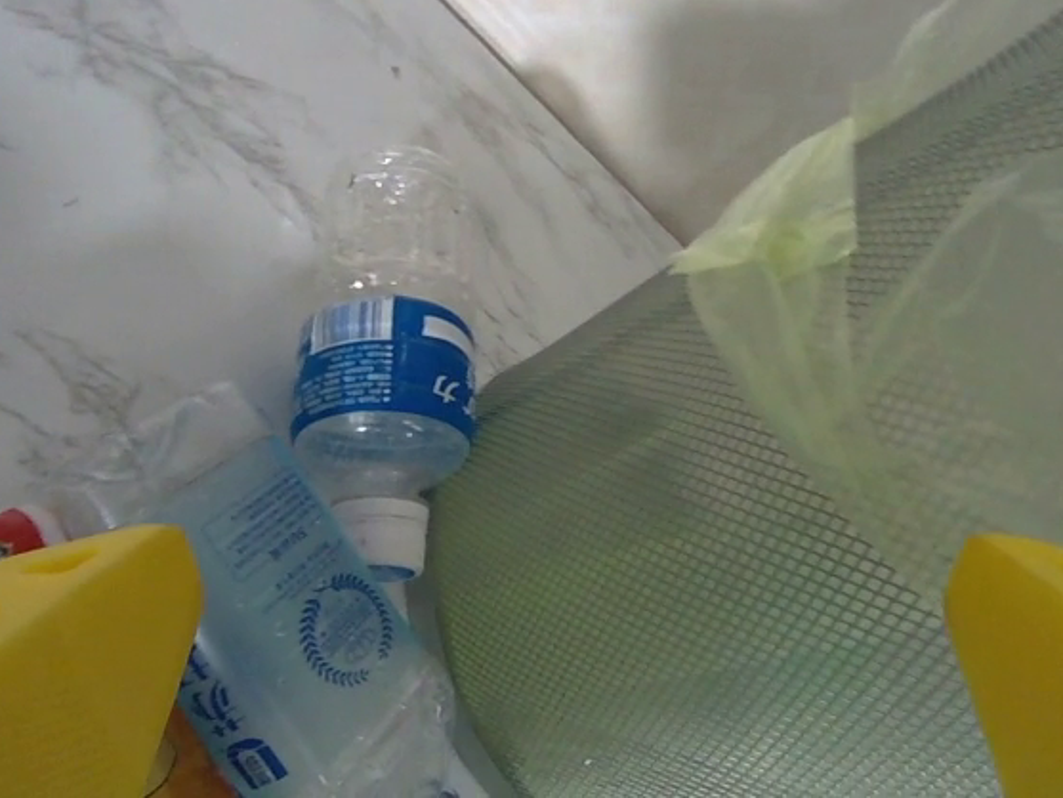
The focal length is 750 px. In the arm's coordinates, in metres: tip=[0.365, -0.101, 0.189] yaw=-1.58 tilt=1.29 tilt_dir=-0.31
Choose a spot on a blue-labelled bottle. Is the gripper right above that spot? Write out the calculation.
Blue-labelled bottle: pixel (382, 420)
Where the gripper would land: (80, 724)
Gap right in the picture ≈ 0.040 m
Gap up in the picture ≈ 0.088 m
Picture right, in the arm's axes = (cos(yaw), sin(yaw)) = (cos(-1.58), sin(-1.58)) = (-0.009, -1.000)
Picture up, in the arm's axes = (-sin(yaw), cos(yaw)) = (1.000, -0.009)
Move = gap right × picture right + gap up × picture up = 0.040 × (-0.009, -1.000) + 0.088 × (1.000, -0.009) = (0.088, -0.041) m
Target = tip + move = (0.365, -0.101) + (0.088, -0.041) = (0.453, -0.142) m
Length of the move = √(0.088² + (-0.041)²) = 0.097 m
Lined up (within 0.02 m)? 0.097 ≥ 0.02, so no
